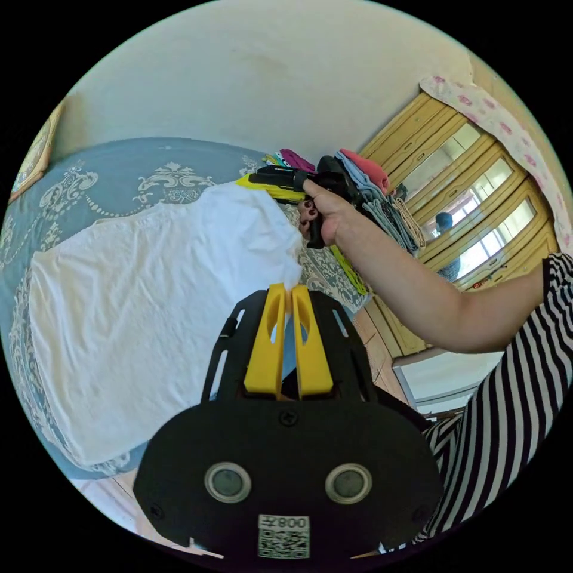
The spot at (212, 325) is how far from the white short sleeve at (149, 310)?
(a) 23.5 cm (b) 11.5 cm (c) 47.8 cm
(b)
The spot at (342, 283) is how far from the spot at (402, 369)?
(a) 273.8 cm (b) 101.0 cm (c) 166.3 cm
(c)
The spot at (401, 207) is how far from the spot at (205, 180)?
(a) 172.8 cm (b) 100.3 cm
(b)
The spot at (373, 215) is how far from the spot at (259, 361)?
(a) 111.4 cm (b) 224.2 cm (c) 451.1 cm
(a)
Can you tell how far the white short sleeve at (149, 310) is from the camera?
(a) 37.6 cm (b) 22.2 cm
(b)
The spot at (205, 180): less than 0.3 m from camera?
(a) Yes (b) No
(b)
